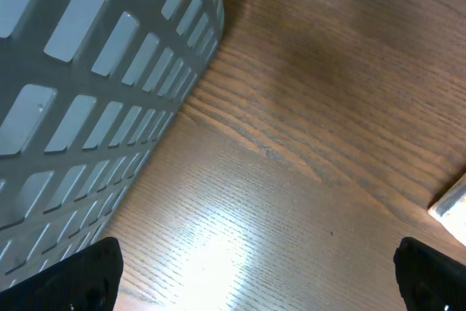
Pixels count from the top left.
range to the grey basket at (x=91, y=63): 10.3 cm
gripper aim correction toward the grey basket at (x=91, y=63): 5.9 cm left, then 5.7 cm up
